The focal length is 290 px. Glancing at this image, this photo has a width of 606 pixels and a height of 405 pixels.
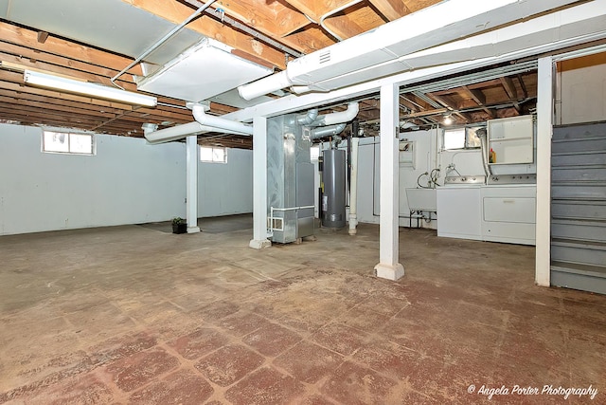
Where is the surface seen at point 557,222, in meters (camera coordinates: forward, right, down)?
(2.90, 2.58, 0.20)

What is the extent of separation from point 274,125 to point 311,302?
318cm

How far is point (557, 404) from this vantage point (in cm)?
131

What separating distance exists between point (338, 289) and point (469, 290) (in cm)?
125

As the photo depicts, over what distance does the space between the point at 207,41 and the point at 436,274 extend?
3.24 metres

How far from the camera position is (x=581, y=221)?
281cm

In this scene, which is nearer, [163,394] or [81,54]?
[163,394]

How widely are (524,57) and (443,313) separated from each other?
2374mm

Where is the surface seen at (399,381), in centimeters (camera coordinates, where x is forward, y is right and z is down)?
(147, 50, 92)

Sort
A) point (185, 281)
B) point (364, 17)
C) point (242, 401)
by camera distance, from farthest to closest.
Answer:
point (185, 281), point (364, 17), point (242, 401)

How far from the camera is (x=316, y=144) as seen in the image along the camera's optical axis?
838cm

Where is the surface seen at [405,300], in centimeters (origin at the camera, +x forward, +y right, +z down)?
(251, 90, 86)

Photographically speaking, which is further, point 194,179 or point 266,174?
point 194,179

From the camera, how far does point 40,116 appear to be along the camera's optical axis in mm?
5422

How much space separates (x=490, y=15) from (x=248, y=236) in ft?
16.1

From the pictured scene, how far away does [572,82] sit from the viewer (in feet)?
13.0

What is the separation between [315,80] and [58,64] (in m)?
2.79

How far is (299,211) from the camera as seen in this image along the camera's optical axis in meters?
5.02

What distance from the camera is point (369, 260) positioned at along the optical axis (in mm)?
3824

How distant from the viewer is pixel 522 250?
14.2ft

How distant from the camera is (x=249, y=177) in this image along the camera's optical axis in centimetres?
1017

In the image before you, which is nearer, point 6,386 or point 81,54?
point 6,386

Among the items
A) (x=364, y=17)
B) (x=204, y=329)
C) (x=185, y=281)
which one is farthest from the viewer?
(x=185, y=281)
